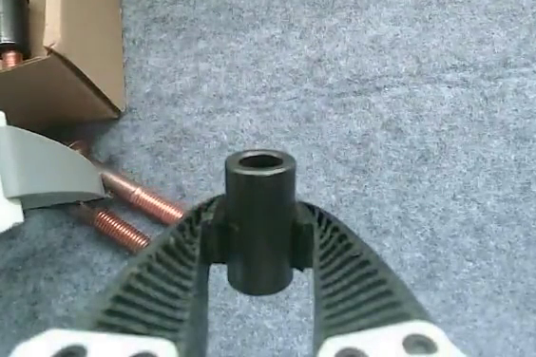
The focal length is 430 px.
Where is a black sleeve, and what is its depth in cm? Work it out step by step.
Position in the image: (260, 185)
Opposite edges: (257, 295), (261, 149)
Span in pixels = √((261 − 257)² + (295 − 149)²) = 146 px
Actual span ≈ 3.9 cm
Distance from the camera = focal length × actual span / span in pixels = 430 × 3.9 / 146 = 11.5 cm
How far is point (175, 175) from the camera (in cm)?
21.1
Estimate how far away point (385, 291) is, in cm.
8.6
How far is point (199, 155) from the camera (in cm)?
21.4
